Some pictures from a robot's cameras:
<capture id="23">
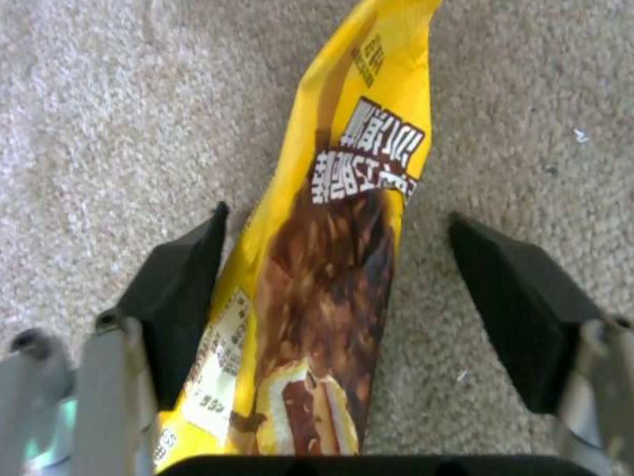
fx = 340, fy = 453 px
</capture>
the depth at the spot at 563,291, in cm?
9.0
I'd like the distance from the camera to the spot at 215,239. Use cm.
12.3
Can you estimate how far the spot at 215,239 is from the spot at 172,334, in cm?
3.8
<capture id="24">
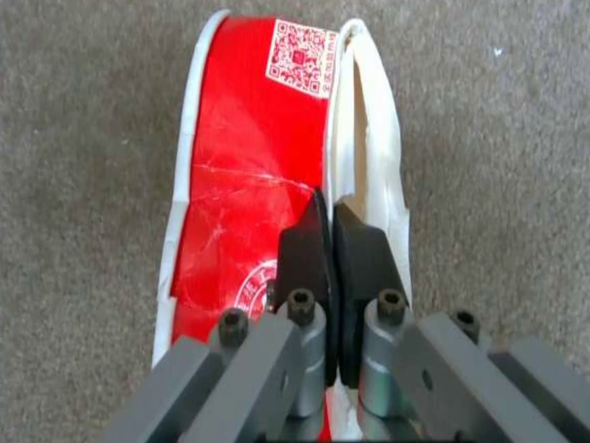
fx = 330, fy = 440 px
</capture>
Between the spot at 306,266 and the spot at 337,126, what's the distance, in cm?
5.6
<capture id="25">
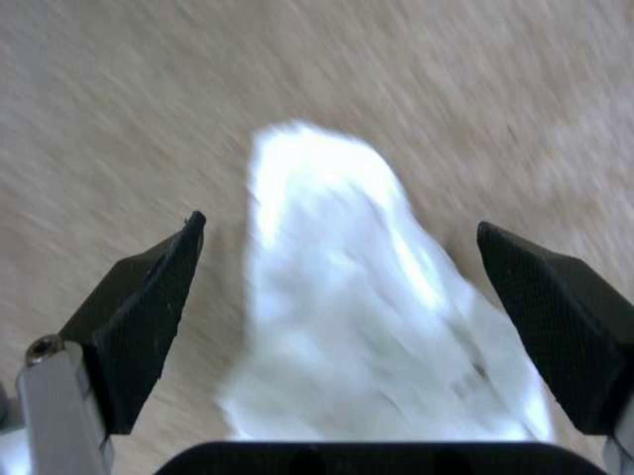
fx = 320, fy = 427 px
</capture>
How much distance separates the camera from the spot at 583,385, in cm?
7.6
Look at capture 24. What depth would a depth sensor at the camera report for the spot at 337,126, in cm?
14.1
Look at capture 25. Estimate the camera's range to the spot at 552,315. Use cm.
8.5
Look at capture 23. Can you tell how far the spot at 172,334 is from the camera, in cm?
9.0
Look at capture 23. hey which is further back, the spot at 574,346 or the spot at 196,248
spot at 196,248
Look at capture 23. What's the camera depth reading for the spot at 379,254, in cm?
10.4
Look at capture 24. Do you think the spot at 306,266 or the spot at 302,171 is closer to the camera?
spot at 306,266
